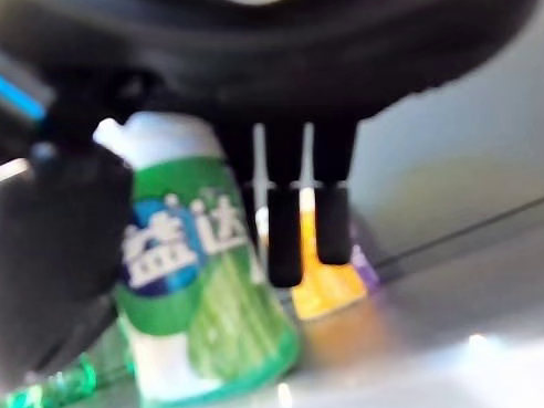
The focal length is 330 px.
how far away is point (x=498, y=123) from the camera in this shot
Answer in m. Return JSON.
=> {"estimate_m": 0.248}
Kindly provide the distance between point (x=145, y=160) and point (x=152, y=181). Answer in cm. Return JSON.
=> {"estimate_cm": 0.5}
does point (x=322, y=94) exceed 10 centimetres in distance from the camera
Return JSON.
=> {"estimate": false}
